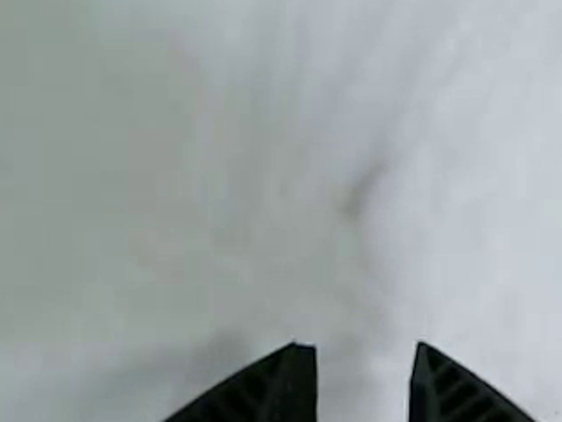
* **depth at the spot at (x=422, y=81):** 12.9cm
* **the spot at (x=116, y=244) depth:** 13.4cm
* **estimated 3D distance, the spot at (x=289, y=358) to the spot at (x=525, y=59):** 6.1cm
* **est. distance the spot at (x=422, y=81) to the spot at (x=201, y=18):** 3.6cm
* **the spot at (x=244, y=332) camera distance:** 13.3cm
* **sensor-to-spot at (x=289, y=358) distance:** 12.5cm
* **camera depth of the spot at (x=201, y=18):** 13.1cm
